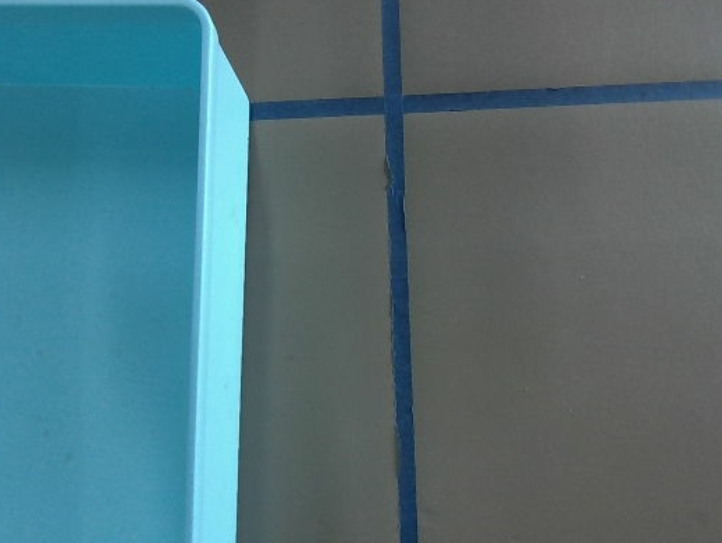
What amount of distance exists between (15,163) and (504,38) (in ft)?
0.95

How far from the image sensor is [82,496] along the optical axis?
37.4cm

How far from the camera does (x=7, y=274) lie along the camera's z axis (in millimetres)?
377

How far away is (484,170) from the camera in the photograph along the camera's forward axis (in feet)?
1.19

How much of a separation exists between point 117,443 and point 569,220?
0.28 meters

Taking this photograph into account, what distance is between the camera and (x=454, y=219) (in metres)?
0.36

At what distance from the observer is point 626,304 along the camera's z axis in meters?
0.36

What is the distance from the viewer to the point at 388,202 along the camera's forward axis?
366 millimetres

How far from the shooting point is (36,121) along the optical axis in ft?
1.24

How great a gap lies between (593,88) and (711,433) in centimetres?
20.5

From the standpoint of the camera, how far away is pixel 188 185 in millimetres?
371

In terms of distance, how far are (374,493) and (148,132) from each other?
0.796 ft

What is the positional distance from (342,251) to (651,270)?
17.5 centimetres

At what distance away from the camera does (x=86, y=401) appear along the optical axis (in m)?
0.37

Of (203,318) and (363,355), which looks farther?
(363,355)

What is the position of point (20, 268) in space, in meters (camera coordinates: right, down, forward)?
(-0.196, -0.002, 0.377)

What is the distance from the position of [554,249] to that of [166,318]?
0.734 ft

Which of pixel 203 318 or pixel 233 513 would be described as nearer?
pixel 203 318

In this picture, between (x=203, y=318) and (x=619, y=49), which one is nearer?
(x=203, y=318)

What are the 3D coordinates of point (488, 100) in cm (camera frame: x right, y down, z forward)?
(7.3, -9.8, 36.3)

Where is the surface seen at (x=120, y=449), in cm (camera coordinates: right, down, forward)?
(-13.6, 10.0, 37.3)
